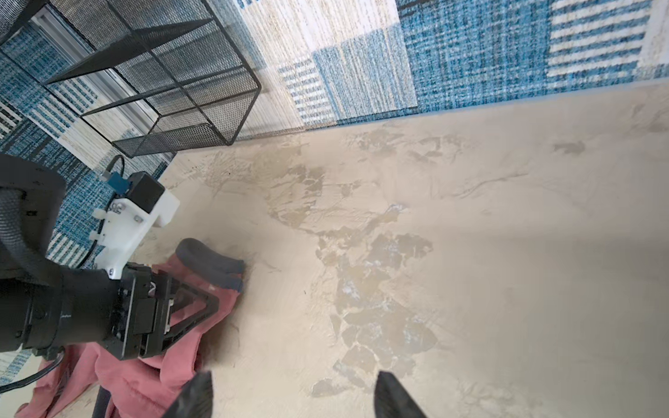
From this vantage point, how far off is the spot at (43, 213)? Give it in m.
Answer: 0.168 metres
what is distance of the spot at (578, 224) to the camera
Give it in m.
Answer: 0.274 metres
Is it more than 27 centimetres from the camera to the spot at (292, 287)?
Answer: yes
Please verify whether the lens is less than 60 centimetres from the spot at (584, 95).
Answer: yes
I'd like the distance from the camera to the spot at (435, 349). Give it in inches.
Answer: 10.0 inches
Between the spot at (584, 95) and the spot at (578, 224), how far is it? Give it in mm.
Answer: 149 millimetres
